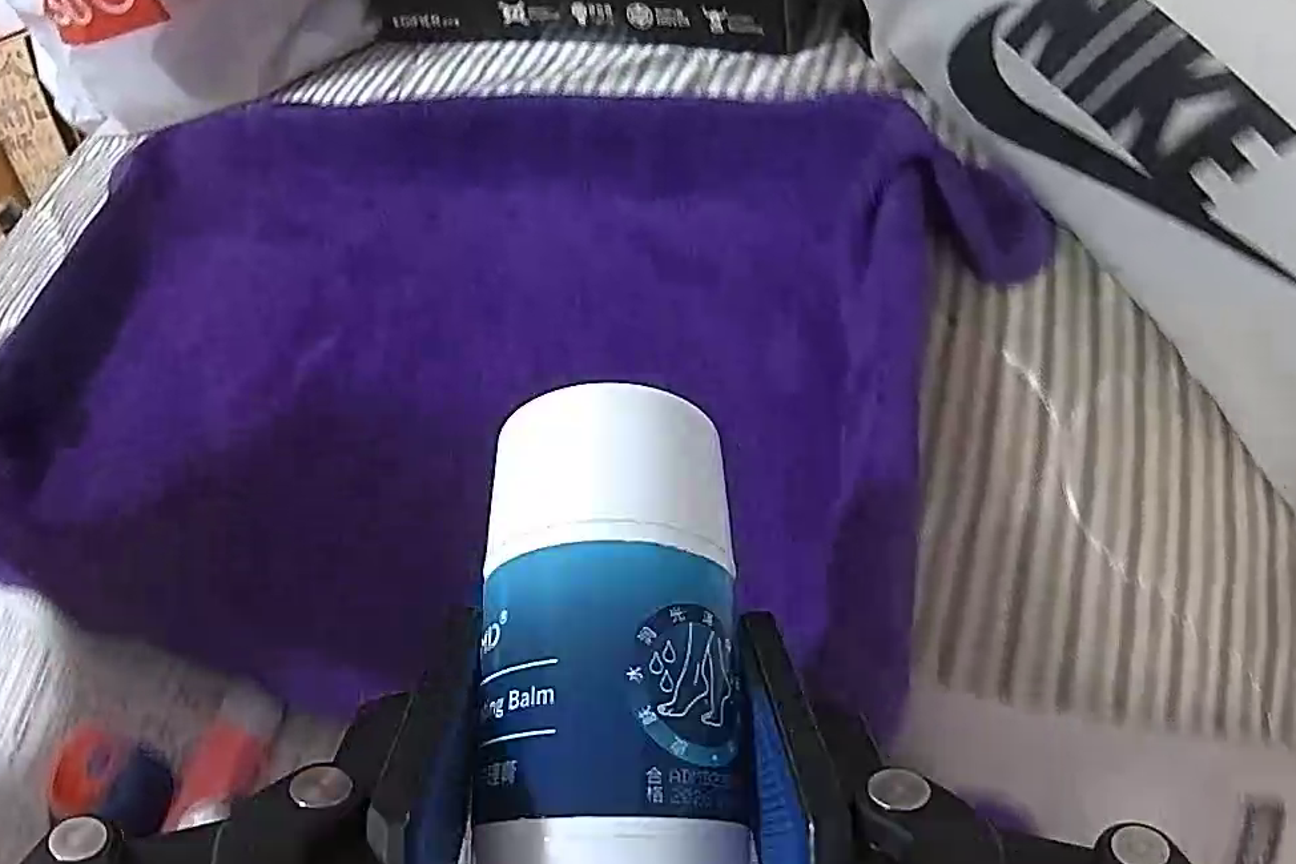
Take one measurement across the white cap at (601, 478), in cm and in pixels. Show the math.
Physical size ≈ 3.1 cm
Endpoints: (494, 481), (723, 475)
Size in pixels = √((723 - 494)² + (481 - 475)²) = 229 px
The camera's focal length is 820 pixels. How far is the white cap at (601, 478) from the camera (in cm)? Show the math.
Depth = focal length · physical size / size in pixels = 820 · 3.1 / 229 = 11.1 cm
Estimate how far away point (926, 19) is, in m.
0.241
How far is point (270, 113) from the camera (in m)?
0.311
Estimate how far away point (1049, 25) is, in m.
0.190
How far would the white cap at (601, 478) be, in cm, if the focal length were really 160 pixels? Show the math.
Depth = focal length · physical size / size in pixels = 160 · 3.1 / 229 = 2.2 cm
